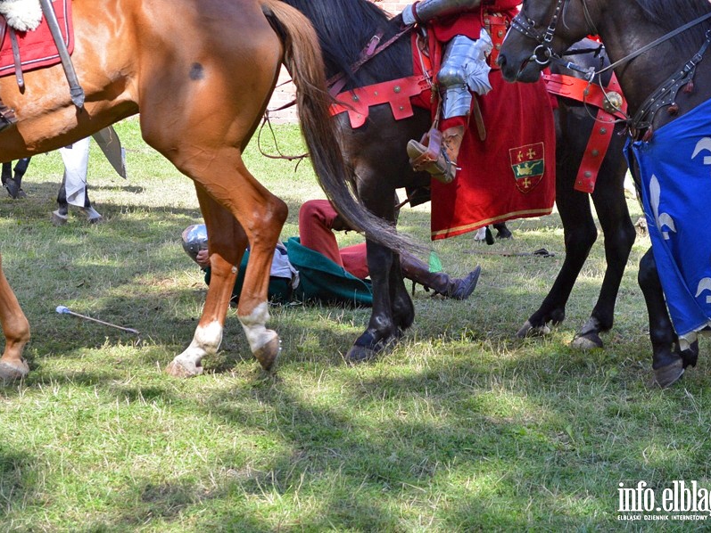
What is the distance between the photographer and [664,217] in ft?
13.1

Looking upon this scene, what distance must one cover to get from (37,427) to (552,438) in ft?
7.12

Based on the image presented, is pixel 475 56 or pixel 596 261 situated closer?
pixel 475 56

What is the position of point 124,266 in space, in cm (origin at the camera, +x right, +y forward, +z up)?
(-192, 733, 0)

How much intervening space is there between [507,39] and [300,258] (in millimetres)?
2433

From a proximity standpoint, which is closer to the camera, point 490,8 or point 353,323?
point 490,8

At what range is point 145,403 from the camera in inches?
158

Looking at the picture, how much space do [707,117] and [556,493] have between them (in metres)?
1.87

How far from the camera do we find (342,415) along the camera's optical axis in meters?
3.95

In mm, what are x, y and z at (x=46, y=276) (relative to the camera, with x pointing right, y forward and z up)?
(-2413, 6885, -80)

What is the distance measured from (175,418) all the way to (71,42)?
71.1 inches

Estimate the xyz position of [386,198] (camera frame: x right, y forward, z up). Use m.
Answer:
(0.17, 4.80, 0.37)

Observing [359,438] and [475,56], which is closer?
[359,438]

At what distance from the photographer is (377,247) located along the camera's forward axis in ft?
16.0

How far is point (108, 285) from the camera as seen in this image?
6.66 m

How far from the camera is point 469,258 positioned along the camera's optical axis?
800 centimetres

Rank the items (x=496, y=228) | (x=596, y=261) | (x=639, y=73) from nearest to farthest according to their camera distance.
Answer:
(x=639, y=73), (x=596, y=261), (x=496, y=228)

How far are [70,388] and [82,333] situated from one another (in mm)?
1163

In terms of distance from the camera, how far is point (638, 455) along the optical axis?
3.53 m

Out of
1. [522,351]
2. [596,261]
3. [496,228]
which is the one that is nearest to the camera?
[522,351]

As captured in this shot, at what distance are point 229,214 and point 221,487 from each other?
180 centimetres

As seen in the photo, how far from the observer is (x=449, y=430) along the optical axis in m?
3.78

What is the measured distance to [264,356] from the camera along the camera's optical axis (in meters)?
4.34
